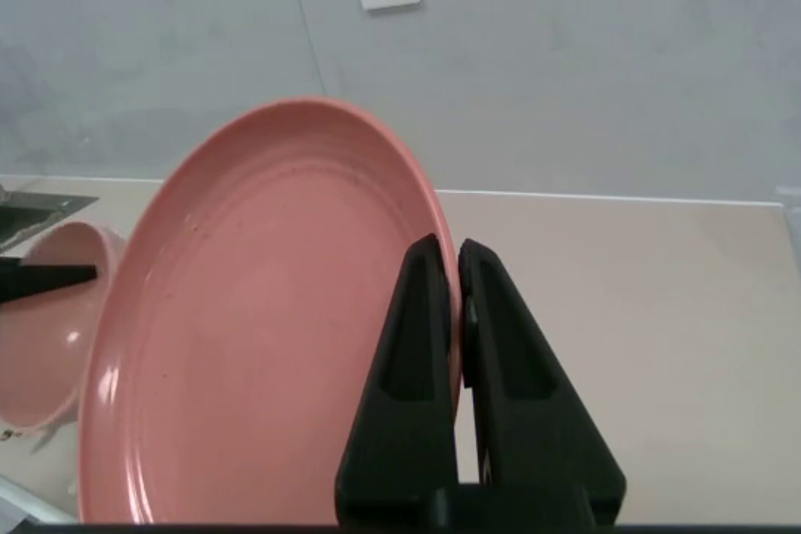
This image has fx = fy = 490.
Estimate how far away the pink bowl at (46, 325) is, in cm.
33.5
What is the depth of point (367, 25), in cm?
66.1
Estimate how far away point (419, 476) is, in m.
0.065
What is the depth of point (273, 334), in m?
0.165
